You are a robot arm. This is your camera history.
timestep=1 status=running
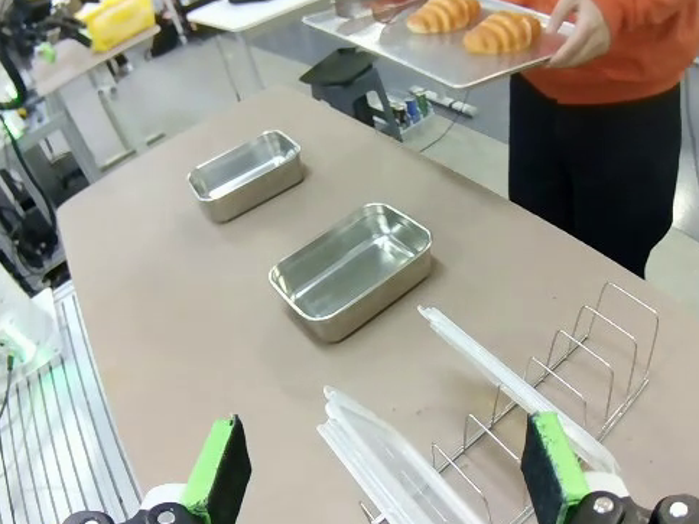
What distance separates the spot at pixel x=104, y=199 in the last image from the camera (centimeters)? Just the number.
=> 110.2
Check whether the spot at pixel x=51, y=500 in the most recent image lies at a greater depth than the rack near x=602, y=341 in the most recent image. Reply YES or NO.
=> YES.
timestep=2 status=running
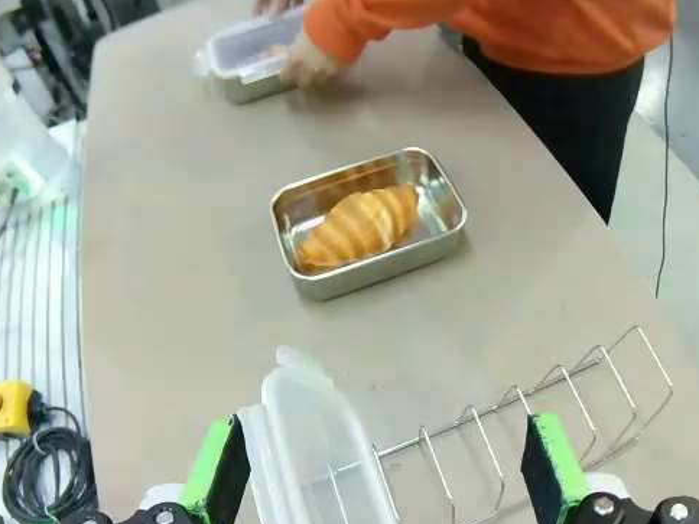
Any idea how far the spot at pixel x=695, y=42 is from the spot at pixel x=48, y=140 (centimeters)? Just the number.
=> 243.9
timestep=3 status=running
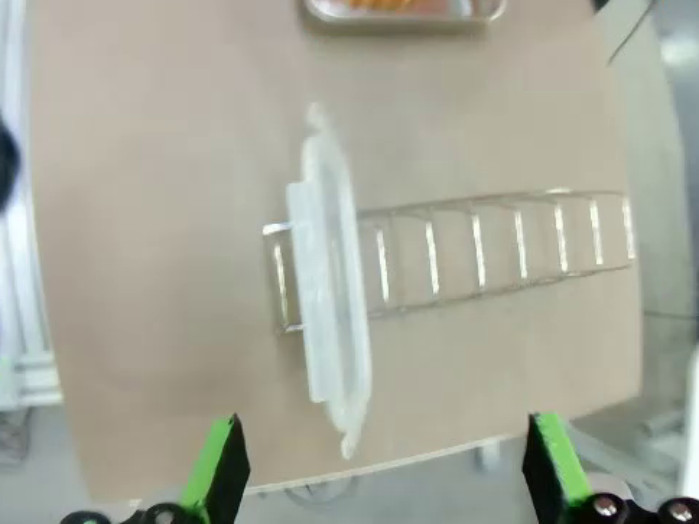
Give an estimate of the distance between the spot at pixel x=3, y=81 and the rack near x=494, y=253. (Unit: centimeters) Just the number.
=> 59.3
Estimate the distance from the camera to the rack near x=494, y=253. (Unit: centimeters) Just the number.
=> 44.8
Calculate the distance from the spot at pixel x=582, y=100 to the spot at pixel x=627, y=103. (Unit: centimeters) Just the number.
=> 109.9
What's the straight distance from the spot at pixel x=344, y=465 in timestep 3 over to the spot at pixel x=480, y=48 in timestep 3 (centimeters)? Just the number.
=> 39.3
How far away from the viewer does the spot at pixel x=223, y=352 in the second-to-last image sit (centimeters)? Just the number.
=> 51.6
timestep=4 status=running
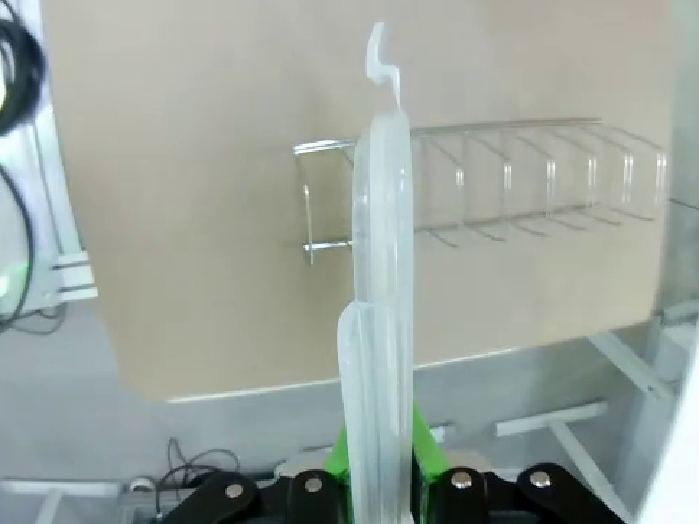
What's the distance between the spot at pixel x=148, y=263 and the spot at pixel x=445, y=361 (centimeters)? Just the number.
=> 28.8
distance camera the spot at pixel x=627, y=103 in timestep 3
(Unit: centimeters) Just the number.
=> 133.9
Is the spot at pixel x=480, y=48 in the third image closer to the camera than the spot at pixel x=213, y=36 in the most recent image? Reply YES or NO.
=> NO.
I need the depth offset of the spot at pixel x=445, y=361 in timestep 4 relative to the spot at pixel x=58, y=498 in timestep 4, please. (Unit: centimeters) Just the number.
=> -85.3
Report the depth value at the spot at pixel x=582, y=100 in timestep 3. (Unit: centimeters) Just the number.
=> 45.9
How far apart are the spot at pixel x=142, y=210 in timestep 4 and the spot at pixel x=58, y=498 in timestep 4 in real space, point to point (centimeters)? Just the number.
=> 140.0
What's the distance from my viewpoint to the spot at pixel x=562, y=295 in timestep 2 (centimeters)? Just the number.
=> 46.4
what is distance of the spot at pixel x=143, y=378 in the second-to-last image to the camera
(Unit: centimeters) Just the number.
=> 41.4
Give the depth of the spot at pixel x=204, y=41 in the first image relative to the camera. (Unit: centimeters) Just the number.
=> 521.4
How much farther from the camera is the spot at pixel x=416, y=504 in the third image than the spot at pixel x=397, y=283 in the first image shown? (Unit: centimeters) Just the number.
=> 66.1
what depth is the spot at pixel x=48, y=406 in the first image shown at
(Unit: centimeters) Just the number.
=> 86.1
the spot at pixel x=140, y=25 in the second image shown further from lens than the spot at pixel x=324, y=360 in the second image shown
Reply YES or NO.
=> YES.
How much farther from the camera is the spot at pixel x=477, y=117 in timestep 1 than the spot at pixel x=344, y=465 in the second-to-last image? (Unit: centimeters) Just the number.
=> 198.9
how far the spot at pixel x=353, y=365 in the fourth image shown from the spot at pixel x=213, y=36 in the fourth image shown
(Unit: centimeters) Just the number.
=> 35.5
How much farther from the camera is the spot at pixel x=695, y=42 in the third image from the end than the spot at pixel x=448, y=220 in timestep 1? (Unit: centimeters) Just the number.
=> 115.6
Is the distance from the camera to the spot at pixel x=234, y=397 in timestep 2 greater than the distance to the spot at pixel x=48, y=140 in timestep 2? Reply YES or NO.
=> NO.
